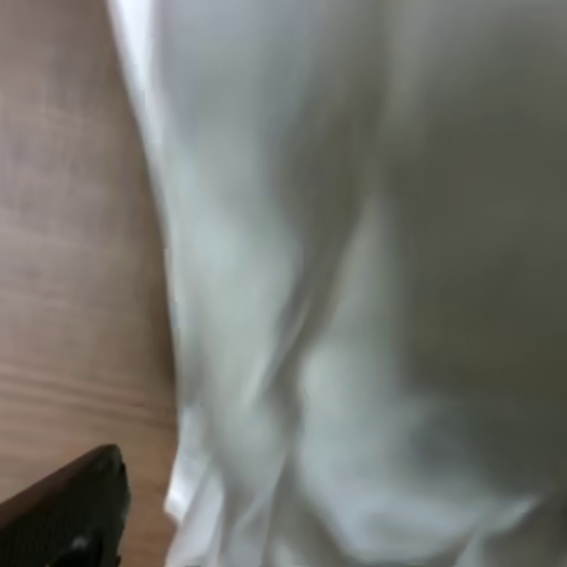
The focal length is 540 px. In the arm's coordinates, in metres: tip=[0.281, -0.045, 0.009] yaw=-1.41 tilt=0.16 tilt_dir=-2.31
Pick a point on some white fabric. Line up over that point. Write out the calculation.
White fabric: at (518, 205)
Going straight down, the gripper lands at: (345, 415)
Gap right in the picture ≈ 0.029 m
Gap up in the picture ≈ 0.043 m
Picture right, in the arm's axes = (cos(yaw), sin(yaw)) = (cos(-1.41), sin(-1.41)) = (0.160, -0.987)
Picture up, in the arm's axes = (-sin(yaw), cos(yaw)) = (0.987, 0.160)
Move = gap right × picture right + gap up × picture up = 0.029 × (0.160, -0.987) + 0.043 × (0.987, 0.160) = (0.047, -0.022) m
Goal = tip + move = (0.281, -0.045) + (0.047, -0.022) = (0.328, -0.067) m
Distance to move = √(0.047² + (-0.022)²) = 0.052 m
Lined up before moving (within 0.02 m)? 0.052 ≥ 0.02, so no
